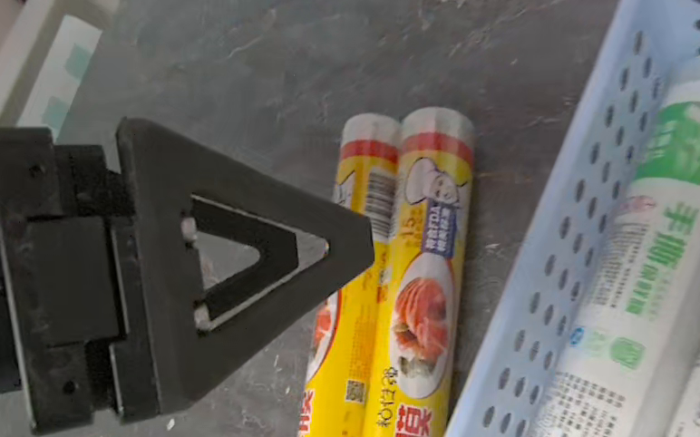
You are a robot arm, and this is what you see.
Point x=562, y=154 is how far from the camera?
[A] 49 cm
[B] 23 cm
B
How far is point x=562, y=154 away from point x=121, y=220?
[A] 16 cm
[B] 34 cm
A
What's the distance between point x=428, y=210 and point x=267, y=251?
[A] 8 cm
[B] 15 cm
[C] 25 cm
B
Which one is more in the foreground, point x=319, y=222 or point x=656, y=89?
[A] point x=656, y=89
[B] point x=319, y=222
B
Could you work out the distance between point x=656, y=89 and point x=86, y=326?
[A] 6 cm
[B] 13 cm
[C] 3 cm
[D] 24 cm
D
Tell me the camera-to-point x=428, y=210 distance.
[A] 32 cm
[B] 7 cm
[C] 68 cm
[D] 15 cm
A
